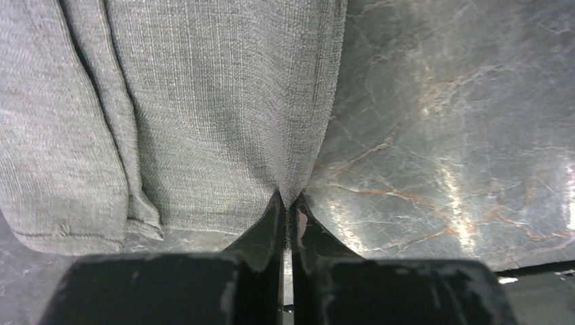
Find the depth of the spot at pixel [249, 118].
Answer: 12.5 centimeters
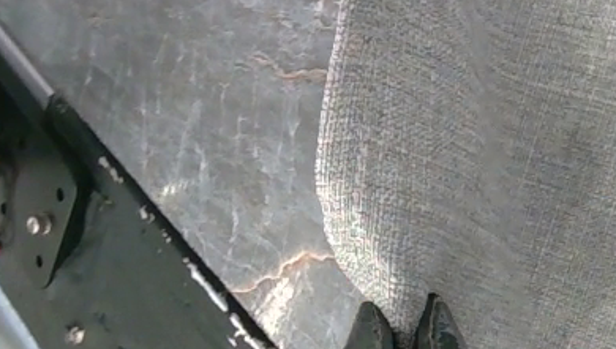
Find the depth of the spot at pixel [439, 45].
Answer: 14.3 centimeters
